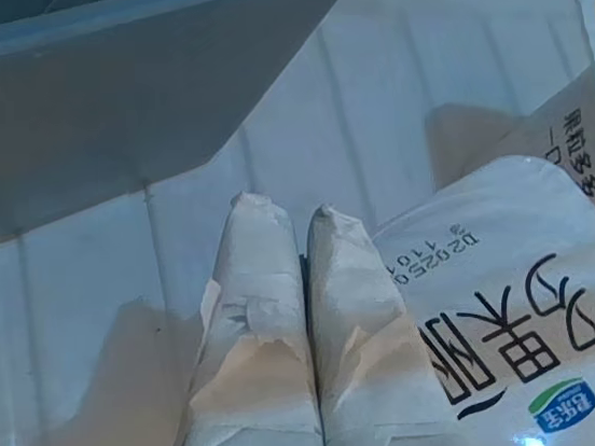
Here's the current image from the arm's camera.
deeper of pixel (479, 70) and pixel (199, 178): Pixel (479, 70)
farther-by pixel (442, 103) vs pixel (120, 272): 3.1 in
depth at pixel (458, 126): 12.5 in
